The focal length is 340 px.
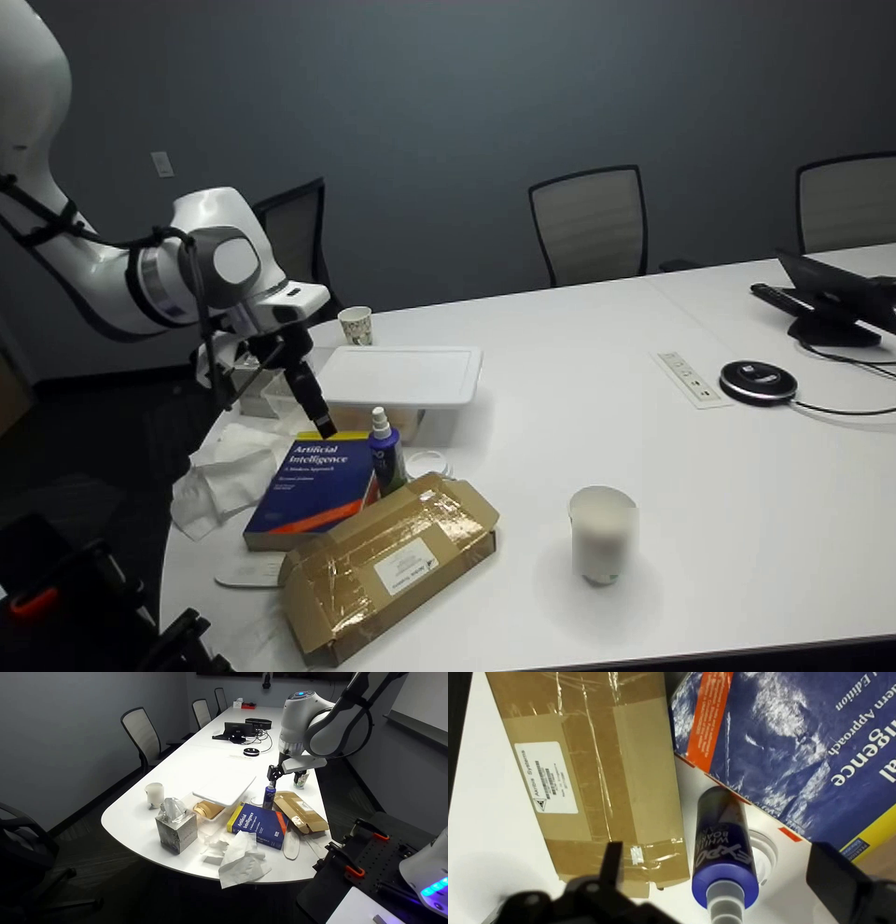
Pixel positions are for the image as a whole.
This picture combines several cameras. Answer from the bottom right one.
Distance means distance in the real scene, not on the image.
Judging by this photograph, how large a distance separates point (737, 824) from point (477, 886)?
0.389m

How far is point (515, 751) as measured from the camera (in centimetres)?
32.1

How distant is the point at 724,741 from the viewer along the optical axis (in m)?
0.310

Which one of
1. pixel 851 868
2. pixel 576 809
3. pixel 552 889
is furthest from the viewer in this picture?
pixel 552 889

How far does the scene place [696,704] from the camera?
0.297 m

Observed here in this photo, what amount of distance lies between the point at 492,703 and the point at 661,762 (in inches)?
7.41

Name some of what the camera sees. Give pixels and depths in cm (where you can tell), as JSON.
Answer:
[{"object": "white ring-shaped roll", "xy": [763, 856]}, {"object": "blue bottle", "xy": [723, 847], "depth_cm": 27.1}]

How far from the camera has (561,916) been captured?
106 mm

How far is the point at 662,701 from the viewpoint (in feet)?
0.920

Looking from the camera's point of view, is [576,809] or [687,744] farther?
[576,809]

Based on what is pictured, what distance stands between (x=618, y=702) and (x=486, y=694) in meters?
0.157

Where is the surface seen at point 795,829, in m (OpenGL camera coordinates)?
(0.121, -0.032, -0.344)

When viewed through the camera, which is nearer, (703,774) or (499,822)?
(703,774)

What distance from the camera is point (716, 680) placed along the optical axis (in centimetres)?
28.7

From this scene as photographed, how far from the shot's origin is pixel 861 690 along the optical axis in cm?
28.3

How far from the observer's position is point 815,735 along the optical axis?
0.994 feet

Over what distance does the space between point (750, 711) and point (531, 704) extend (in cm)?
18.8

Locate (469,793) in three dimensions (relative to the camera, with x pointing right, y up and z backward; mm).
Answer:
(-244, 6, -400)
